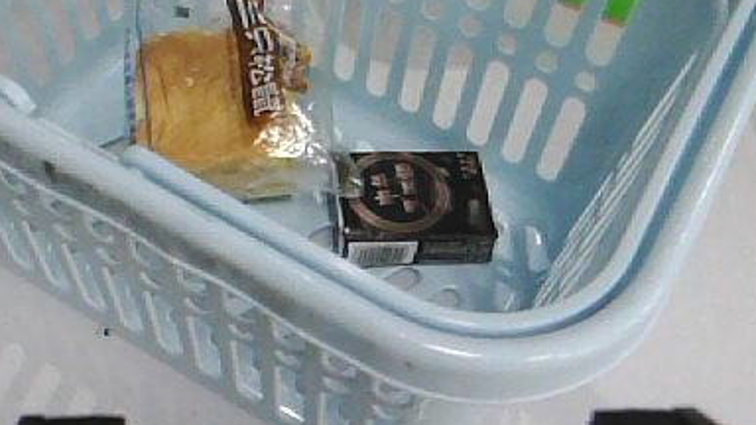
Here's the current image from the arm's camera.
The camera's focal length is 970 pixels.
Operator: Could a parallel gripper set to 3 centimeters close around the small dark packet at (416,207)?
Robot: no
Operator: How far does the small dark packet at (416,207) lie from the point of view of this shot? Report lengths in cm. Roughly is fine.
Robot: 44 centimeters
